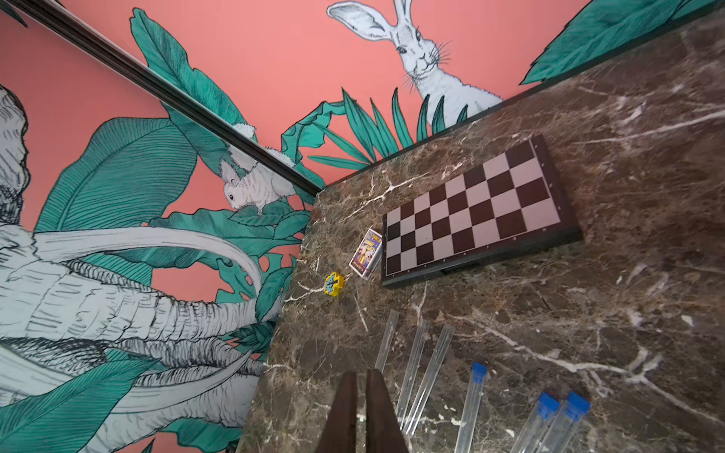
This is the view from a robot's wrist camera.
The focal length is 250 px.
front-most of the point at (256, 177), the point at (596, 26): The point at (596, 26).
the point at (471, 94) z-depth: 19.0 inches.
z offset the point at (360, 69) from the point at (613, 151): 7.6 inches.
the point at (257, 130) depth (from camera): 28.3 inches.
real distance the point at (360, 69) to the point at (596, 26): 14.2 inches.
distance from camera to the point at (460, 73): 17.9 inches.
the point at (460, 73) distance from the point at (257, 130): 21.3 inches.
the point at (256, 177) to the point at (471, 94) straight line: 24.5 inches.
